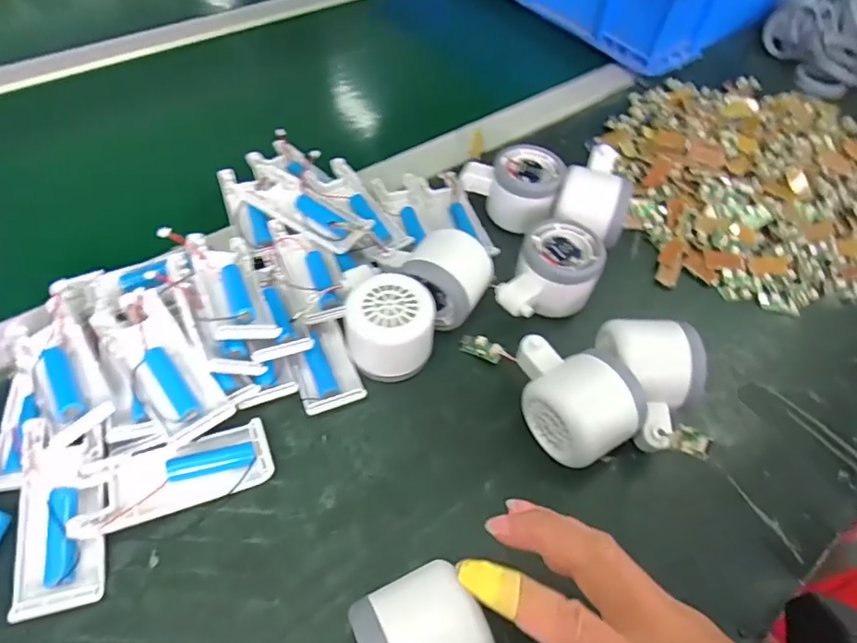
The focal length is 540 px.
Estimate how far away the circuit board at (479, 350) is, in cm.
39.0
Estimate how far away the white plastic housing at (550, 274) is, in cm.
40.0
